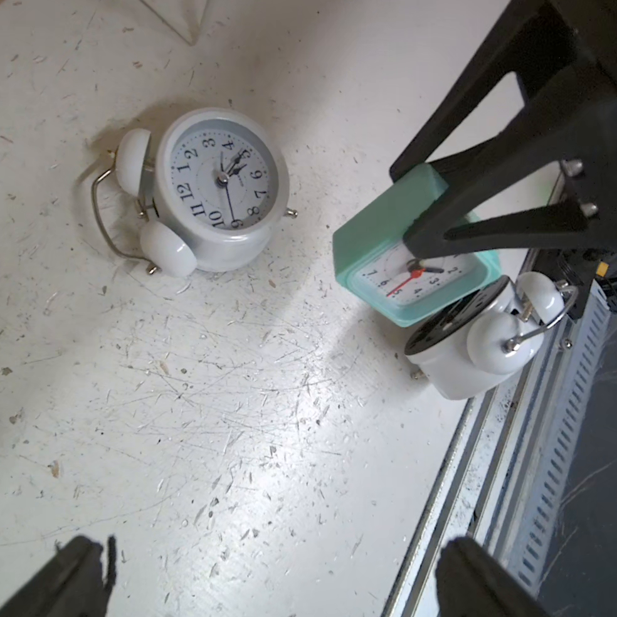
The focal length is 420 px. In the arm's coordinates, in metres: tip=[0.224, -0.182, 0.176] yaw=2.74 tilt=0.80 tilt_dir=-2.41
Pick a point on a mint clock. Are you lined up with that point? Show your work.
Mint clock: at (407, 286)
Spot straight below the gripper: (159, 479)
Error right in the picture ≈ 0.097 m
Error up in the picture ≈ 0.090 m
Picture right, in the arm's axes = (cos(yaw), sin(yaw)) = (cos(2.74), sin(2.74)) = (-0.920, 0.391)
Picture up, in the arm's axes = (-sin(yaw), cos(yaw)) = (-0.391, -0.920)
Move = error right · picture right + error up · picture up = 0.097 · (-0.920, 0.391) + 0.090 · (-0.391, -0.920) = (-0.124, -0.045) m
Target = tip + move = (0.224, -0.182) + (-0.124, -0.045) = (0.100, -0.227) m
Length of the move = √((-0.124)² + (-0.045)²) = 0.132 m
Lined up (within 0.02 m)? 0.132 ≥ 0.02, so no
